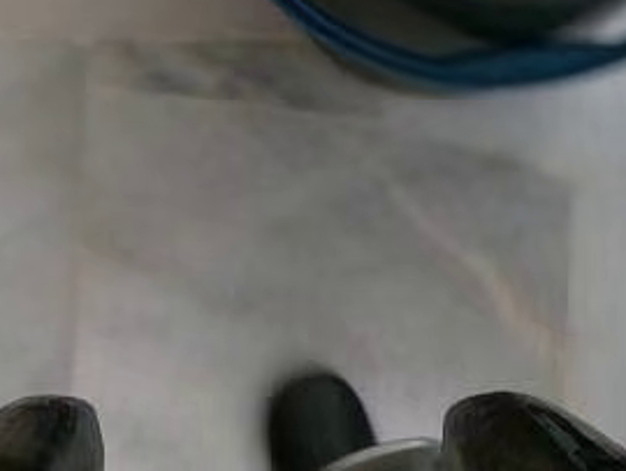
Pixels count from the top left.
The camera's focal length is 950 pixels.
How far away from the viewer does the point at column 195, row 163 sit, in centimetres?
It's about 64.2 cm away.
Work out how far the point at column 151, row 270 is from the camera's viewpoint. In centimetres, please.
63.5 cm or so.
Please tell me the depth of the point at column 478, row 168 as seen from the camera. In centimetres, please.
Depth: 63.8 cm.
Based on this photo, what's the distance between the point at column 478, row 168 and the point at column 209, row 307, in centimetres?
Close to 19.7 cm.
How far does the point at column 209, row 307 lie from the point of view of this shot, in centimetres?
That's 63.1 cm.
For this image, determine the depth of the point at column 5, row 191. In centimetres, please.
The point at column 5, row 191 sits about 64.4 cm away.
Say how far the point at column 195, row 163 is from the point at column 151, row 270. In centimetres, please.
Approximately 7.7 cm.
